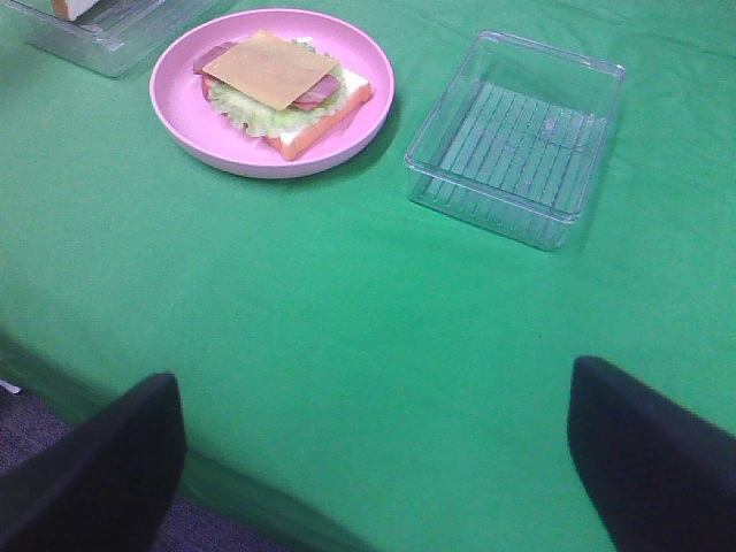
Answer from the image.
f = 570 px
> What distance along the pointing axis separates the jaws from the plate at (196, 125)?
394 mm
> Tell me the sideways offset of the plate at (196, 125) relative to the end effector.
left: 136 mm
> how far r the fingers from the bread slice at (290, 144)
369 mm
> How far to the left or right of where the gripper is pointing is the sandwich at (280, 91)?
left: 64 mm
